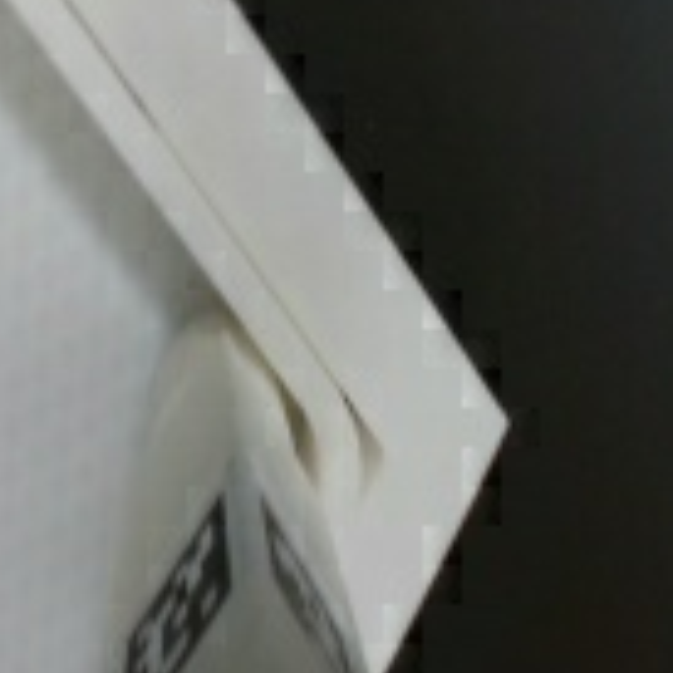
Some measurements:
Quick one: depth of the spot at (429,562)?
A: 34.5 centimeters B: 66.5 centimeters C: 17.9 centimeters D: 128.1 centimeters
C
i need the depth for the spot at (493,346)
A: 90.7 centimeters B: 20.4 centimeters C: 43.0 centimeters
B
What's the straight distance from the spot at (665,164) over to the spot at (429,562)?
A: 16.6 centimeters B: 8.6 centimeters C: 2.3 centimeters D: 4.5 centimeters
B
